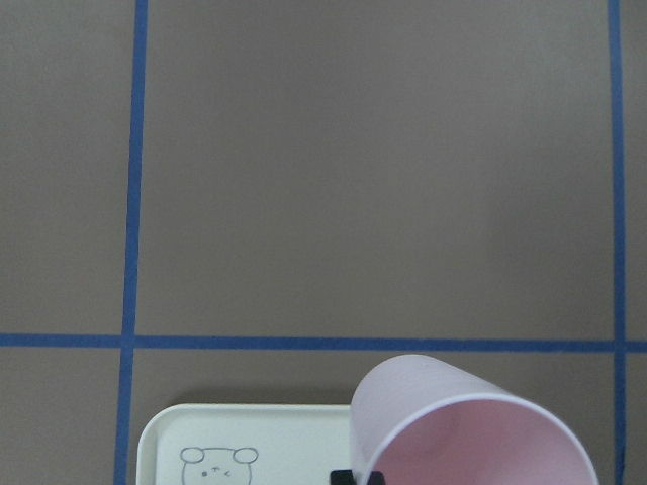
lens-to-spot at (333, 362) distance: 37 cm
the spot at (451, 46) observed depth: 39 cm
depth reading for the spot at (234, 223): 38 cm
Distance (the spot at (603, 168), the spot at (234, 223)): 31 cm
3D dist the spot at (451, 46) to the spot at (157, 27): 24 cm
